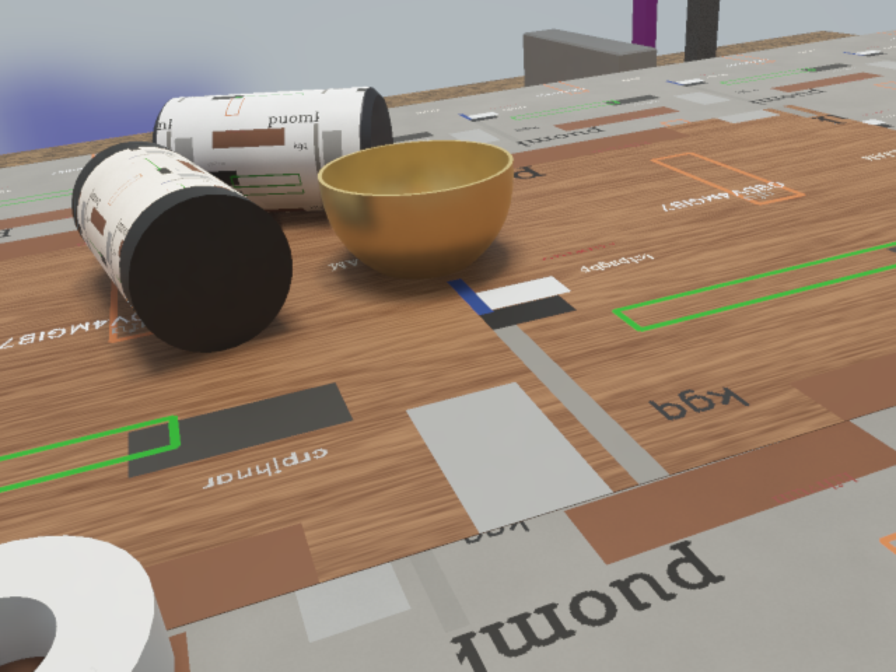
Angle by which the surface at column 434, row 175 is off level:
78°
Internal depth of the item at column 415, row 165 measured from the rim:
1.7 inches
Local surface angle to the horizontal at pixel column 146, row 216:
34°
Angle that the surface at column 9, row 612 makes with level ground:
90°
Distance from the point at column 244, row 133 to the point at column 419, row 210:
5.8 inches
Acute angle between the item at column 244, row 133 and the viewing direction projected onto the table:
80°
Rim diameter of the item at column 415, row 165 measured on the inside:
3.4 inches
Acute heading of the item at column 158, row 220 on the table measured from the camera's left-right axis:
58°
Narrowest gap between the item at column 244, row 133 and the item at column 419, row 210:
0.7 inches
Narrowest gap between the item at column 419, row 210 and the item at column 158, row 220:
1.2 inches
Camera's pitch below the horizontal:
27°
